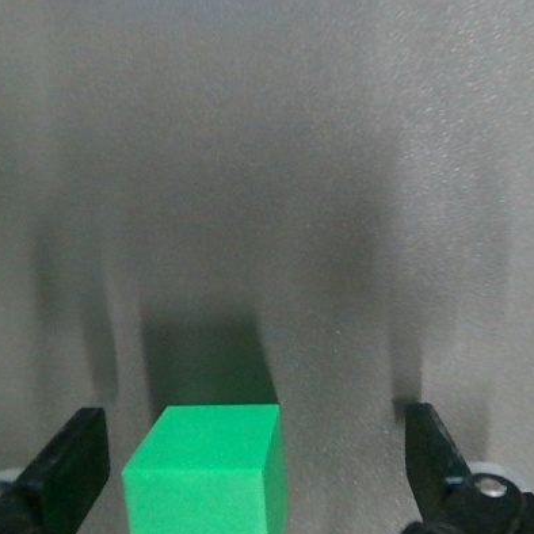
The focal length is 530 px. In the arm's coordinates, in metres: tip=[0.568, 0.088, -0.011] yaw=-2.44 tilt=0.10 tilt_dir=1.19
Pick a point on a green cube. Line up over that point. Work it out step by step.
Green cube: pixel (205, 480)
Where the gripper would land: (258, 441)
Error right in the picture ≈ -0.007 m
Error up in the picture ≈ 0.011 m, ignoring height (the point only appears below the landing spot because of the viewpoint)
Picture right, in the arm's axes = (cos(yaw), sin(yaw)) = (cos(-2.44), sin(-2.44)) = (-0.764, -0.645)
Picture up, in the arm's axes = (-sin(yaw), cos(yaw)) = (0.645, -0.764)
Move = error right * picture right + error up * picture up = -0.007 * (-0.764, -0.645) + 0.011 * (0.645, -0.764) = (0.012, -0.004) m
Target = tip + move = (0.568, 0.088) + (0.012, -0.004) = (0.580, 0.084) m
Distance to move = sqrt(0.012^2 + (-0.004)^2) = 0.013 m
Lined up before moving (within 0.02 m)? 0.013 < 0.02, so yes
